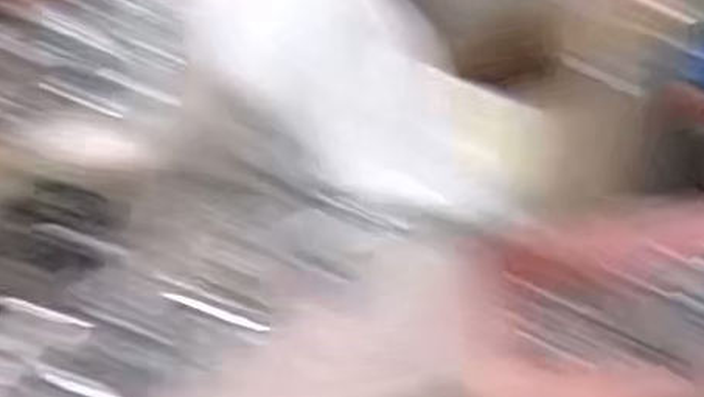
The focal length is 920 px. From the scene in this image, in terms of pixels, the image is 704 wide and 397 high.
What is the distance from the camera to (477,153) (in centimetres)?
61.6

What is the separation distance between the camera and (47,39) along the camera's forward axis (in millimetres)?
917

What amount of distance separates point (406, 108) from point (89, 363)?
0.263 m

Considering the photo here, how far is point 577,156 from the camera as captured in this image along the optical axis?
1.922 feet

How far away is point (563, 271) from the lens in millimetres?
561

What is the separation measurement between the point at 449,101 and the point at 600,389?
22.3 cm

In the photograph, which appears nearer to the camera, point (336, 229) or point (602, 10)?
point (602, 10)

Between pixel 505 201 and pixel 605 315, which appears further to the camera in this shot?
pixel 505 201

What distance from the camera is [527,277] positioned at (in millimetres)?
560

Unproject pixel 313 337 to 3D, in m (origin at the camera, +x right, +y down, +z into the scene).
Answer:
(-0.024, 0.085, 0.569)

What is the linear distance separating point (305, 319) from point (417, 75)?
7.07 inches

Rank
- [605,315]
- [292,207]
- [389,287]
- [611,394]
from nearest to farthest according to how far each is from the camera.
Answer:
[611,394], [605,315], [389,287], [292,207]

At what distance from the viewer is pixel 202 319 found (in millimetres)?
585

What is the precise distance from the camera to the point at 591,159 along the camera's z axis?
1.910ft

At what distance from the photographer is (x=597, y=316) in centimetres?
53.1

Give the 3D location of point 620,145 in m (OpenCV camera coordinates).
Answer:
(0.167, -0.033, 0.572)

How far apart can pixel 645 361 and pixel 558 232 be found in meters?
0.114

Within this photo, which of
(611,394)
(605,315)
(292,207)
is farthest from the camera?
(292,207)

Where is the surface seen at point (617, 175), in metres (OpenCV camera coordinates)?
(0.166, -0.015, 0.578)

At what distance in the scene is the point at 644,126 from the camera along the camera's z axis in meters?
0.561

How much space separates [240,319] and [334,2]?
220 millimetres

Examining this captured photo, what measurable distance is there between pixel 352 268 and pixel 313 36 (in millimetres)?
161

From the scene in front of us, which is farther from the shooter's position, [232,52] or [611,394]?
[232,52]
